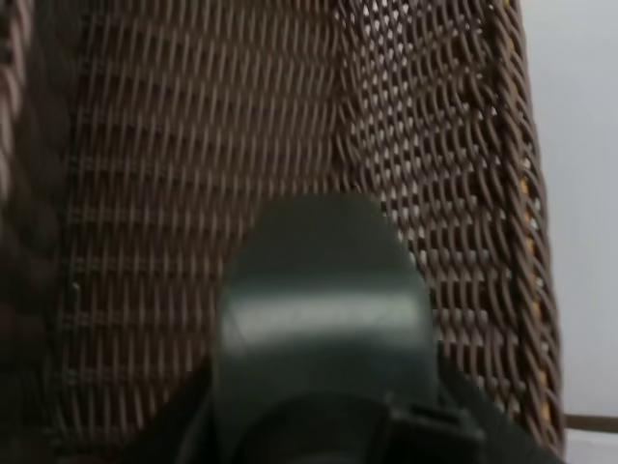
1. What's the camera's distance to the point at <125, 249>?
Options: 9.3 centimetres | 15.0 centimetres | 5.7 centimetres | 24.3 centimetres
24.3 centimetres
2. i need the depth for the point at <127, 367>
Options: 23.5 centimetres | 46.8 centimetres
23.5 centimetres
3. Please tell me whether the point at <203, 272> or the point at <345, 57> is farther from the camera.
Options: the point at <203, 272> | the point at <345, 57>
the point at <345, 57>
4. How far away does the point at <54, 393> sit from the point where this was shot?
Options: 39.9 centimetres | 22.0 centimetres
22.0 centimetres
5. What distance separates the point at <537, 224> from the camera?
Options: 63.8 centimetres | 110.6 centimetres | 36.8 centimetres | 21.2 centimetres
21.2 centimetres
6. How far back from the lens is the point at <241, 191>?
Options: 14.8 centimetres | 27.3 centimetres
27.3 centimetres
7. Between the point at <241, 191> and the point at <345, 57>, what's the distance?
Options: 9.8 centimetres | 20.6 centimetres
9.8 centimetres
